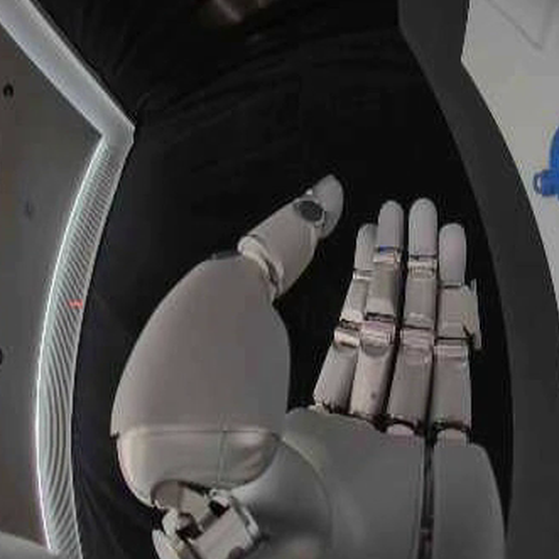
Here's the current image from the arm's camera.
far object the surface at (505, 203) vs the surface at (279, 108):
the surface at (279, 108)
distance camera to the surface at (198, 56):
1072 mm
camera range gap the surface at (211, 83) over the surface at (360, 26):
354 mm
